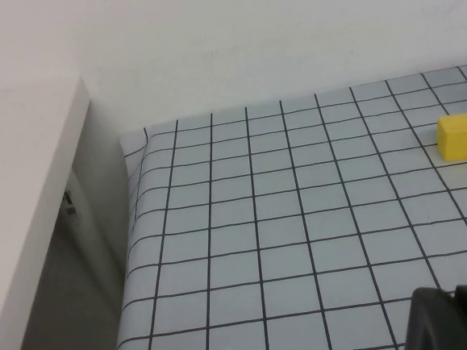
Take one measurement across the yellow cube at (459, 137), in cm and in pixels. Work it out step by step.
True size ≈ 4.9 cm
Opposite edges: (459, 114), (459, 160)
Apparent size = 160 − 114 = 46 px
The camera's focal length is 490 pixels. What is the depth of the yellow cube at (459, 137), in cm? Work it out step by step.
Depth = focal length × true size ÷ apparent size = 490 × 4.9 ÷ 46 = 52.2 cm
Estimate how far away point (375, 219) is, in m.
0.491
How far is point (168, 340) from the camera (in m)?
0.418
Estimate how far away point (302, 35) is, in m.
0.649
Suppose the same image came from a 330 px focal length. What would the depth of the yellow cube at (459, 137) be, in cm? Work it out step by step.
Depth = focal length × true size ÷ apparent size = 330 × 4.9 ÷ 46 = 35.2 cm
